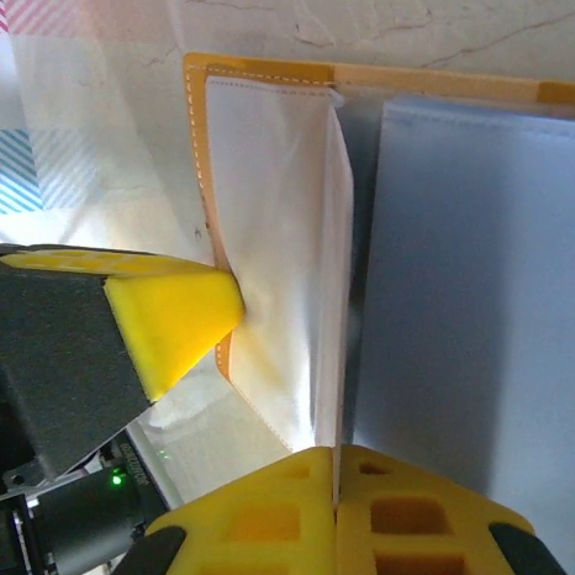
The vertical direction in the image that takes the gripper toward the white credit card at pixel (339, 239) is up.
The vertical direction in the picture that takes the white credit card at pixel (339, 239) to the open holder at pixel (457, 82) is up.
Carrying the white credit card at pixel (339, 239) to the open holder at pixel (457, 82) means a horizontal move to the right in the frame.
